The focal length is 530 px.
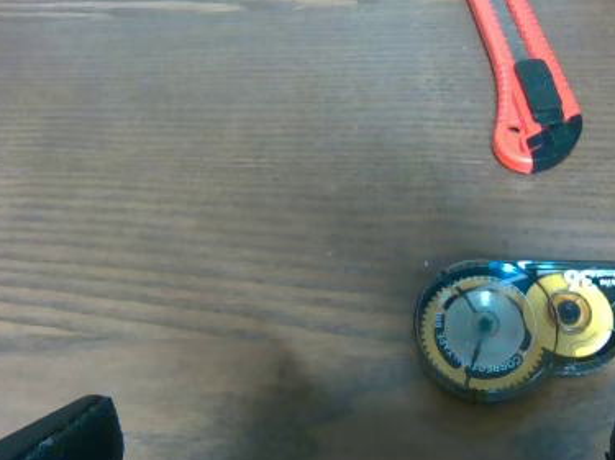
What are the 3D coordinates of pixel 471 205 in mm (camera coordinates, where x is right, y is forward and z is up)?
(72, 227, 11)

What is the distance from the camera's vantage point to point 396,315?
0.205m

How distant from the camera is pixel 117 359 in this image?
22.1 cm

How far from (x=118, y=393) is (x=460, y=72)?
0.723ft

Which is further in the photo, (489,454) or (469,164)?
(469,164)

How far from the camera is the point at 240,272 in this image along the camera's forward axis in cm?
23.2

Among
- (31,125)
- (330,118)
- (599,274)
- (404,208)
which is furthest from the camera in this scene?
(31,125)

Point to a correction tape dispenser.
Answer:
(530, 326)

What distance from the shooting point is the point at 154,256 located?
0.247m

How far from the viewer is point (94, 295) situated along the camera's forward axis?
24.1cm

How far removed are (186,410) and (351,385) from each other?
63 mm

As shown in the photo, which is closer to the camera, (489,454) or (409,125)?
(489,454)

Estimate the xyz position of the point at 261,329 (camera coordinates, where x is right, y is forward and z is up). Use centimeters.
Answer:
(-1.8, 21.4, -4.0)

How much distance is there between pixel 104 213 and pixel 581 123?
0.225m

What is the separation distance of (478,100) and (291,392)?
6.57 inches

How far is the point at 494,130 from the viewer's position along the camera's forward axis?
9.61 inches

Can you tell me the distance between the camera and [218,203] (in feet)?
0.843

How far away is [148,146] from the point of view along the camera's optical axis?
28.9cm
